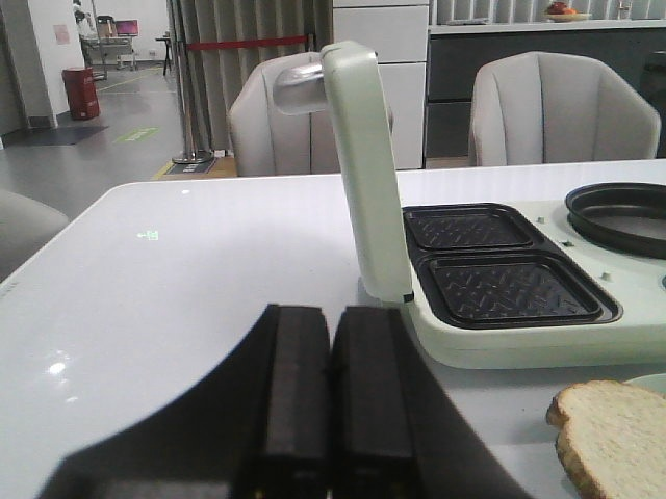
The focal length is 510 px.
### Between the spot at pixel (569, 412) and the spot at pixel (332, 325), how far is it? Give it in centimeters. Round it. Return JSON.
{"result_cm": 21}

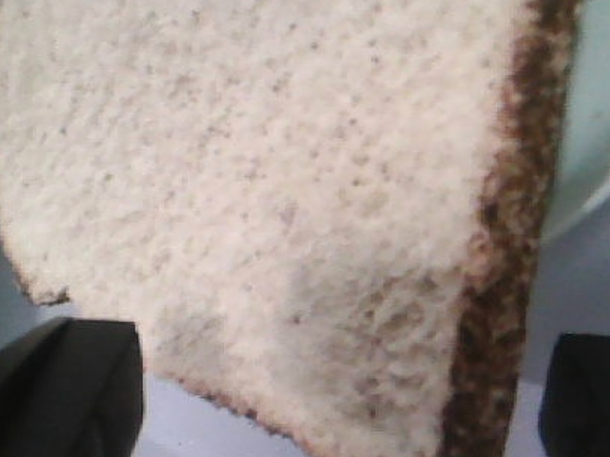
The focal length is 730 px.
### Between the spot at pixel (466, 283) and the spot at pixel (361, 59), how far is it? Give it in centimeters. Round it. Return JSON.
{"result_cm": 4}

